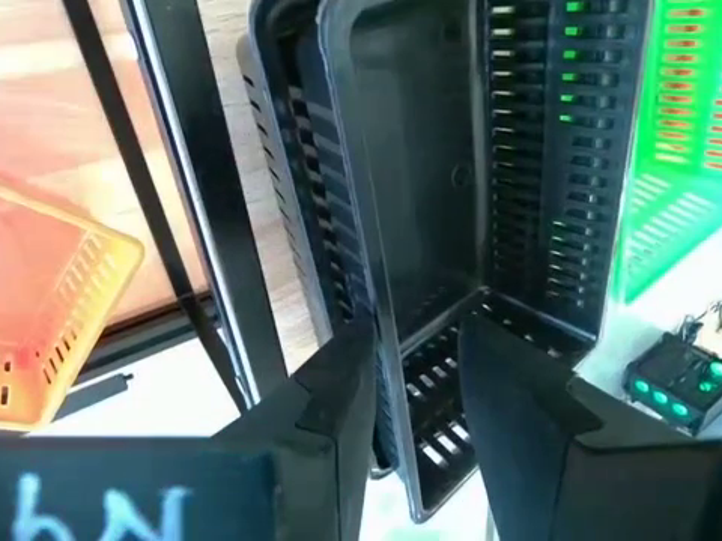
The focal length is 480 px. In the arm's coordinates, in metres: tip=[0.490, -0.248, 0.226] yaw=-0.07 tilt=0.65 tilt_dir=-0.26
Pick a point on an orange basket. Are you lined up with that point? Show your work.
Orange basket: at (8, 271)
Where the gripper would land if lowered straight down: (346, 300)
Gap right in the image ≈ -0.080 m
Gap up in the image ≈ -0.056 m (measured parallel to the ground, though from here the point appears above the landing spot)
Image right, in the arm's axes = (cos(yaw), sin(yaw)) = (cos(-0.07), sin(-0.07)) = (0.998, -0.070)
Image up, in the arm's axes = (-sin(yaw), cos(yaw)) = (0.070, 0.998)
Move = gap right × image right + gap up × image up = -0.080 × (0.998, -0.070) + (-0.056) × (0.070, 0.998) = (-0.084, -0.050) m
New position = tip + move = (0.490, -0.248) + (-0.084, -0.050) = (0.406, -0.298) m
Length of the move = √((-0.084)² + (-0.050)²) = 0.098 m
Lined up (within 0.02 m)? 0.098 ≥ 0.02, so no
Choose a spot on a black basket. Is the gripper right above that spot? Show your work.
Black basket: at (468, 95)
Where the gripper would land if lowered straight down: (346, 300)
Gap right in the image ≈ 0.087 m
Gap up in the image ≈ 0.040 m
Image right, in the arm's axes = (cos(yaw), sin(yaw)) = (cos(-0.07), sin(-0.07)) = (0.998, -0.070)
Image up, in the arm's axes = (-sin(yaw), cos(yaw)) = (0.070, 0.998)
Move = gap right × image right + gap up × image up = 0.087 × (0.998, -0.070) + 0.040 × (0.070, 0.998) = (0.090, 0.034) m
New position = tip + move = (0.490, -0.248) + (0.090, 0.034) = (0.580, -0.214) m
Length of the move = √(0.090² + 0.034²) = 0.096 m
Lined up (within 0.02 m)? 0.096 ≥ 0.02, so no
